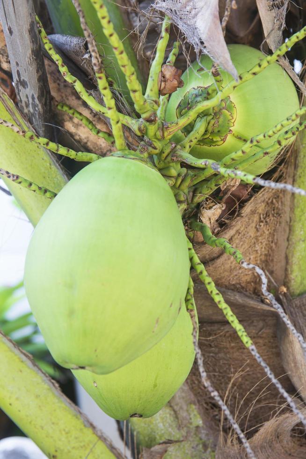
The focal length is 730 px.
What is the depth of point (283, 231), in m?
1.169
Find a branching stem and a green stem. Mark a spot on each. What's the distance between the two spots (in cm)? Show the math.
Branching stem: at (157, 63), depth ≈ 86.7 cm
Green stem: at (77, 82), depth ≈ 87.6 cm
Offset in the image plane ≈ 9.8 cm
Depth offset = 87.6 − 86.7 = 0.9 cm
Total distance = √(offset in the image plane² + depth offset²) = √(9.8² + 0.9²) = 9.8 cm
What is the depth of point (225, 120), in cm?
97.8
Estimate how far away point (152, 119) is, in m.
0.874
